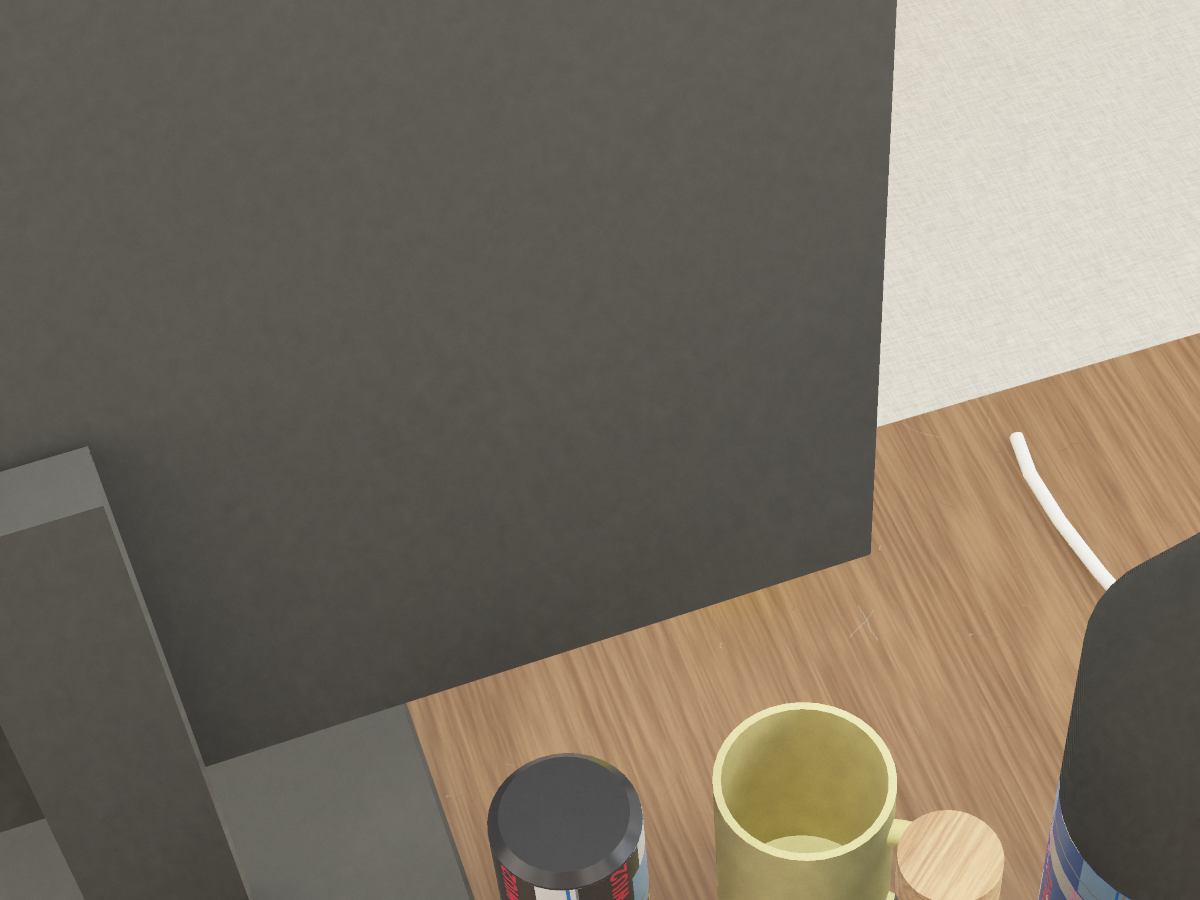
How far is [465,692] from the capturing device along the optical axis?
3.169 feet

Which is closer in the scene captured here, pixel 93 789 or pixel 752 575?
pixel 93 789

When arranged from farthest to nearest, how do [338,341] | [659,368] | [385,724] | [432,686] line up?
[385,724]
[432,686]
[659,368]
[338,341]

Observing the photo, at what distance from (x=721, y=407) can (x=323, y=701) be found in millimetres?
185

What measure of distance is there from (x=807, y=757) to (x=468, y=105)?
1.064 ft

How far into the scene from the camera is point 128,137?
24.29 inches

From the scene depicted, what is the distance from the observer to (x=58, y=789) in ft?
2.541

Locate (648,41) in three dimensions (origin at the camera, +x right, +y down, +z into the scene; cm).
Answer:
(1.4, -11.7, 65.4)

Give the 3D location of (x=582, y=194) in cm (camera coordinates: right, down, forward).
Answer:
(-0.5, -7.7, 68.9)

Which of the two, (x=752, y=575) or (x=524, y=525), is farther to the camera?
(x=752, y=575)

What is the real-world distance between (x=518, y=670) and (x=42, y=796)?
0.252 m

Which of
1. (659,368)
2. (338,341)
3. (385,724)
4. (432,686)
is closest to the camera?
(338,341)

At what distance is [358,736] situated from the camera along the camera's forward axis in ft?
3.094

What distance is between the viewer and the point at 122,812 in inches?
31.35

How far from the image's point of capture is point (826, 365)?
2.587 feet

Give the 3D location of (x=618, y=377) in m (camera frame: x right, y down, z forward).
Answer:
(0.006, -0.024, 0.757)

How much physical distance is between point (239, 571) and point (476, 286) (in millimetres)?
138

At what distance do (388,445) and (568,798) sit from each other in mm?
137

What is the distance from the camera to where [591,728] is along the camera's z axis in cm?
95.0

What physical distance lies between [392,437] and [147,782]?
156mm

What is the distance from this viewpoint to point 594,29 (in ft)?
2.112

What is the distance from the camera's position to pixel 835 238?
29.21 inches

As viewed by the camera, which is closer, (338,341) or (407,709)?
(338,341)
